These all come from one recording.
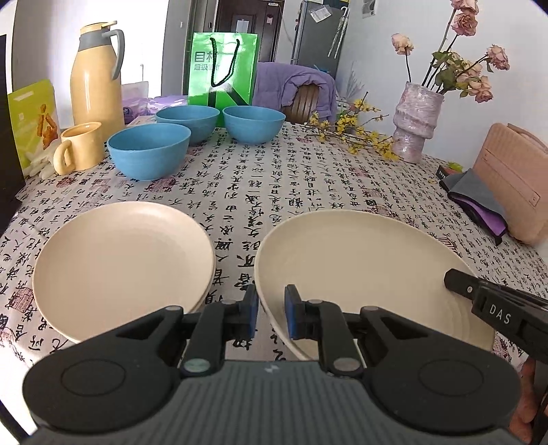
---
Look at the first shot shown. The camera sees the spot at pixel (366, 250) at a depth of 0.23 meters.
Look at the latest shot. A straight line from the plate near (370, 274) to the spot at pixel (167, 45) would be 3.14 meters long.
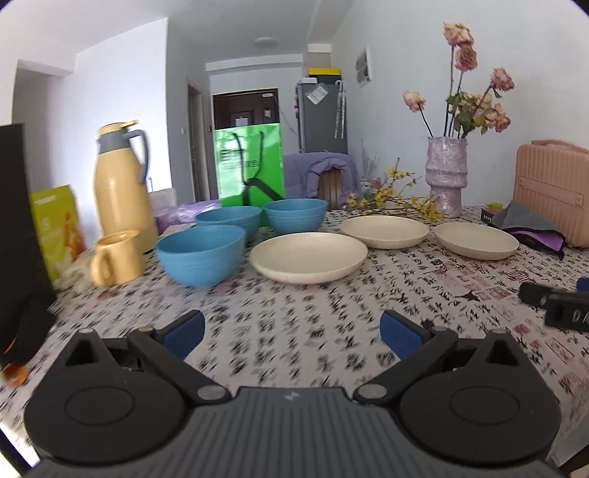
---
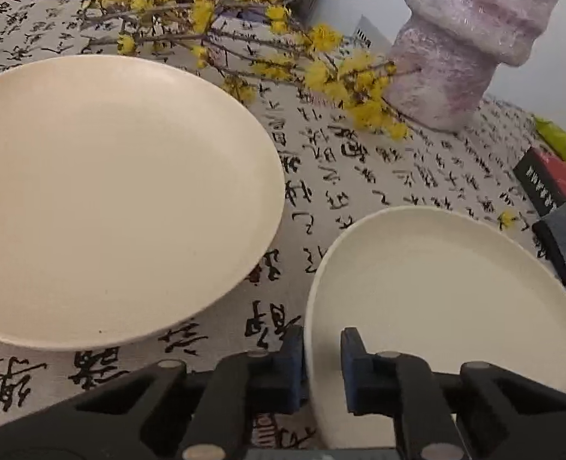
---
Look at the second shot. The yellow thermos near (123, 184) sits 0.52 meters from the camera.
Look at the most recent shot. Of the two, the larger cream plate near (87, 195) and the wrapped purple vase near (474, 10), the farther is the wrapped purple vase.
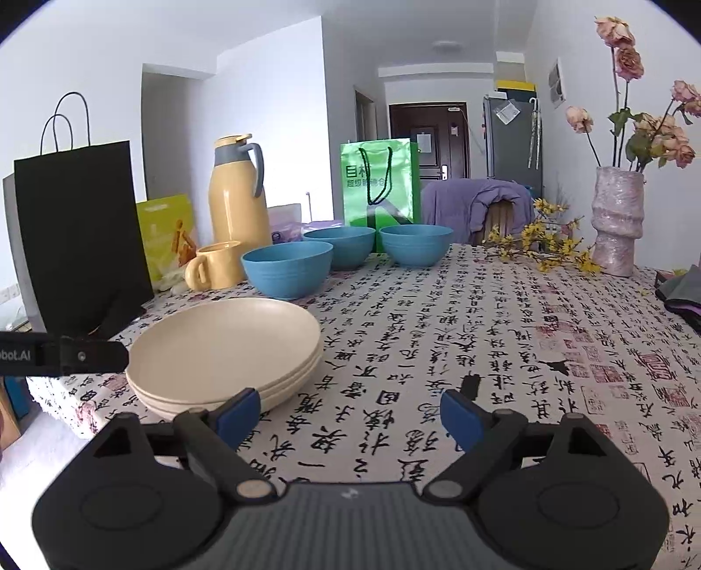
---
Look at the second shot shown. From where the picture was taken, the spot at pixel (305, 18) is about 2.54 meters away.
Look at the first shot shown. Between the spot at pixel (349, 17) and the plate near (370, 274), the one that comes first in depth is the plate near (370, 274).
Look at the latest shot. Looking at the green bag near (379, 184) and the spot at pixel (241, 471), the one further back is the green bag near (379, 184).
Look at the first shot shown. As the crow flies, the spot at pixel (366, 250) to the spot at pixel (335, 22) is 3.29 meters.
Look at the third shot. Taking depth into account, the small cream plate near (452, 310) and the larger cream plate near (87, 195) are 0.20 meters apart.
